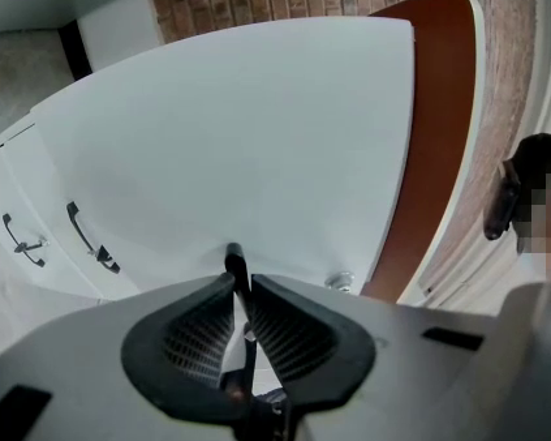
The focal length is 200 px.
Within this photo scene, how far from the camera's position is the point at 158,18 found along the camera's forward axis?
1.103ft

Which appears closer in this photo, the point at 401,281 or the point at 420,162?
the point at 420,162

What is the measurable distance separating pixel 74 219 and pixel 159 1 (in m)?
0.685

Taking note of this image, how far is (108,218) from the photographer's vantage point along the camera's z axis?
0.518 feet

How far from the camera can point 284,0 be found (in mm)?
377

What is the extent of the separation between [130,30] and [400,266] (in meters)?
0.852

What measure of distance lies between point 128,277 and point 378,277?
353mm

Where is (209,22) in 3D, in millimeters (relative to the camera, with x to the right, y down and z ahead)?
(-183, -594, 388)

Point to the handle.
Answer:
[237, 261]

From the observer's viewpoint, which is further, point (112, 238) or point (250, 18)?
point (250, 18)

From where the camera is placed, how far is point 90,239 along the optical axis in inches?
7.11

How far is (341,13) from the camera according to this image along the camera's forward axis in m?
0.424

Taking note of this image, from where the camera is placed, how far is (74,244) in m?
0.192

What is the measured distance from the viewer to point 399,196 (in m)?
0.207

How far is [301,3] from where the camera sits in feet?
1.275

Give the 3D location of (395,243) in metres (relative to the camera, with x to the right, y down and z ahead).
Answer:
(0.146, 0.032, 0.233)

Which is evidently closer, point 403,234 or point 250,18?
point 403,234

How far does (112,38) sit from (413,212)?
2.759ft
